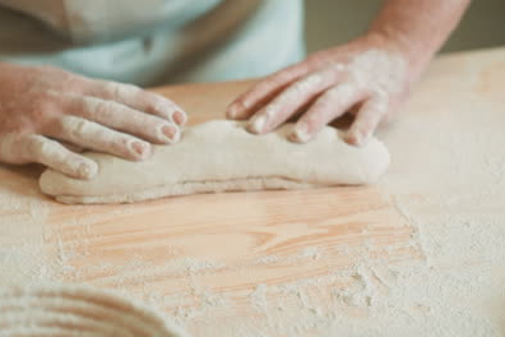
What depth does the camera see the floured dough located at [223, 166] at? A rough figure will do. Roughly 76 centimetres.
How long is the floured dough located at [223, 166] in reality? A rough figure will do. It measures roughly 30 centimetres.
